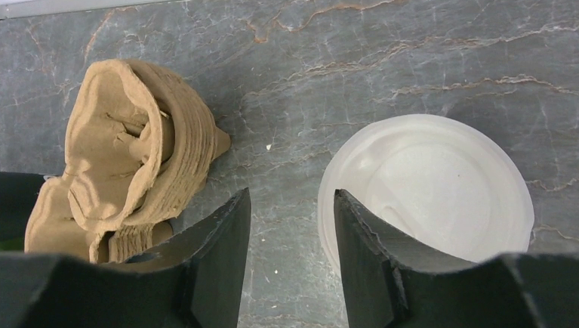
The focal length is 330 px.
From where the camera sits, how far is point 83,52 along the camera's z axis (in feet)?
1.287

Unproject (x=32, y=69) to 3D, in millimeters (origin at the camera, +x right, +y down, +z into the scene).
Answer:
(-359, -131, 457)

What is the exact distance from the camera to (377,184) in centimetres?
15.3

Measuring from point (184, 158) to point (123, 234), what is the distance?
8.7cm

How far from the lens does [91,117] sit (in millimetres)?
242

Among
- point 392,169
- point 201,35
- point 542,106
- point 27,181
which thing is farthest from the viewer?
point 27,181

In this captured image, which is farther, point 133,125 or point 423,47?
point 133,125

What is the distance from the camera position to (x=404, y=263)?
66mm

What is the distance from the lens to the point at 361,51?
0.221 meters

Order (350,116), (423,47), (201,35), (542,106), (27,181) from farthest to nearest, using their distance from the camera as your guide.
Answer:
1. (27,181)
2. (201,35)
3. (350,116)
4. (423,47)
5. (542,106)

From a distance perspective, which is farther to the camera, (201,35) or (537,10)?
(201,35)

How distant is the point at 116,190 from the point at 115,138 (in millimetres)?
49

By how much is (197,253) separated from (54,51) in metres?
0.481

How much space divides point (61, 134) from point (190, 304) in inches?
17.48

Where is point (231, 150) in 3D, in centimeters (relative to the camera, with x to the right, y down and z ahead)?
(-4.9, -1.1, 27.7)

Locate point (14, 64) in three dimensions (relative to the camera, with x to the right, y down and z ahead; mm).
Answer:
(-406, -147, 483)

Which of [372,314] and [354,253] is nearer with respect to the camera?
[372,314]

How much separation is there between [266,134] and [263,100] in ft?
0.092

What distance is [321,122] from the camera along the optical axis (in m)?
0.236

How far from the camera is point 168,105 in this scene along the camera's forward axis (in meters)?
0.209

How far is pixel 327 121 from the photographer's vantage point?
0.233m

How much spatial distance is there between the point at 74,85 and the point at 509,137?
0.454 meters

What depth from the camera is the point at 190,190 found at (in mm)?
234
